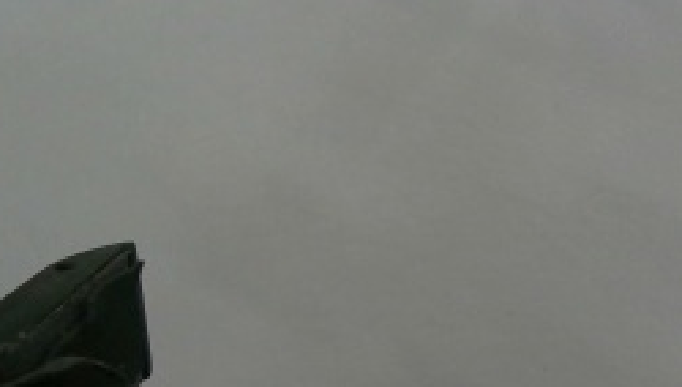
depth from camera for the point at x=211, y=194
19.9cm
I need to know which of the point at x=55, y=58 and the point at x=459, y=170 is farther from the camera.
the point at x=55, y=58
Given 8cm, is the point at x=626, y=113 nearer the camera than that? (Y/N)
N
